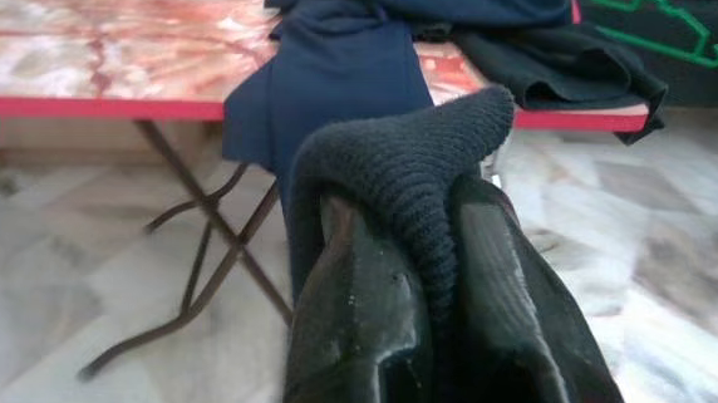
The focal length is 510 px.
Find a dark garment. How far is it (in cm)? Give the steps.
Pixel: (567, 65)
Edge pixels: (459, 46), (665, 88)
Span in pixels = sqrt((665 - 459)^2 + (88 - 46)^2) = 210 px
Real span ≈ 19.3 cm
Depth = focal length * real span / span in pixels = 510 * 19.3 / 210 = 46.9 cm
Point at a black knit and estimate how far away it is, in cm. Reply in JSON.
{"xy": [397, 165], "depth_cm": 7.2}
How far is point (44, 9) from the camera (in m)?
0.557
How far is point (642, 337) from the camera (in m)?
1.137
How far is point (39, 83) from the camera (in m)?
0.405
